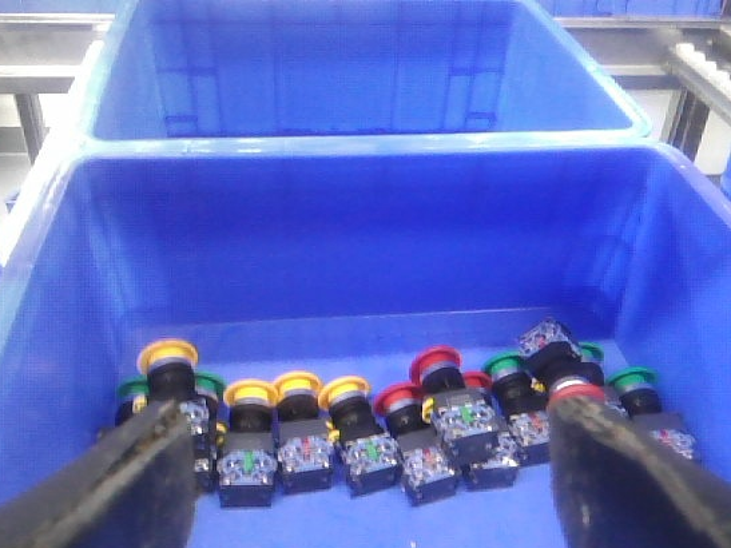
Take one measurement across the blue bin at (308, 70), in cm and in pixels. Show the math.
Actual size ≈ 42.6 cm
Opposite edges: (92, 74), (606, 74)
Size in the image = 606 − 92 = 514 px
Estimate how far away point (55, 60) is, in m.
1.01
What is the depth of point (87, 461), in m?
0.08
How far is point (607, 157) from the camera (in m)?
0.47
